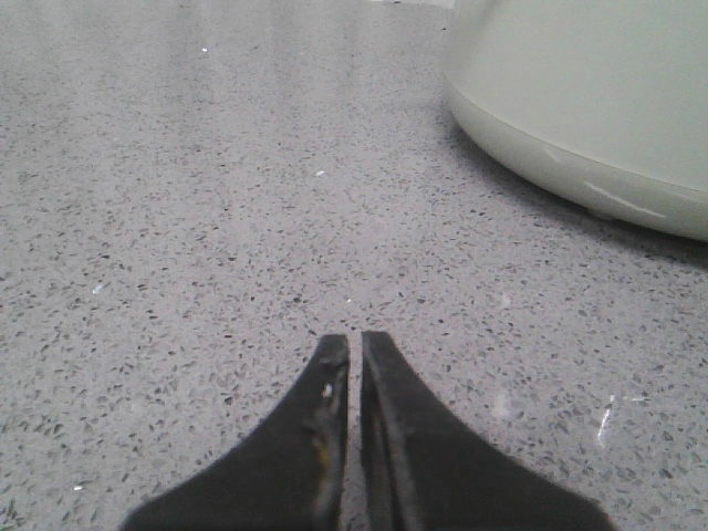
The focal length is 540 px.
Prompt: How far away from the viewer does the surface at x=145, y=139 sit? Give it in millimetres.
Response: 292 mm.

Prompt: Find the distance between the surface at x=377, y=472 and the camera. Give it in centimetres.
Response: 8.6 cm.

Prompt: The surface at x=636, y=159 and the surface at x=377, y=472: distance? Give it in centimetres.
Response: 17.9 cm.

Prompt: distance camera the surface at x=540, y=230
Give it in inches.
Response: 9.9 in.

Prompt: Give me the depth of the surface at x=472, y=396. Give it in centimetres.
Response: 17.0 cm.

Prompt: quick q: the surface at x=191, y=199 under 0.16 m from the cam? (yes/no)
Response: No.

